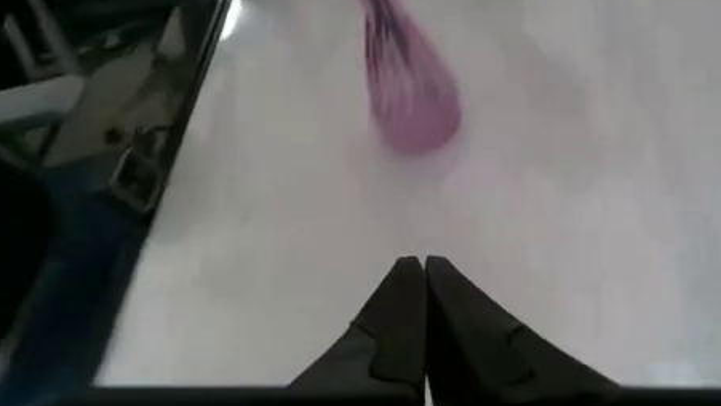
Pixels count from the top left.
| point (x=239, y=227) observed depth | 42.1 centimetres |
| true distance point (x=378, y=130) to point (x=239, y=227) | 13.9 centimetres |
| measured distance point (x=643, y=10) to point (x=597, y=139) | 13.6 centimetres |
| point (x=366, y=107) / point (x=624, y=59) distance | 20.6 centimetres |
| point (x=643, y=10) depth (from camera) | 39.8 centimetres |
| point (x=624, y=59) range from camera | 37.8 centimetres |
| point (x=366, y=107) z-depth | 44.8 centimetres |
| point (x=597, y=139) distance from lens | 34.7 centimetres |
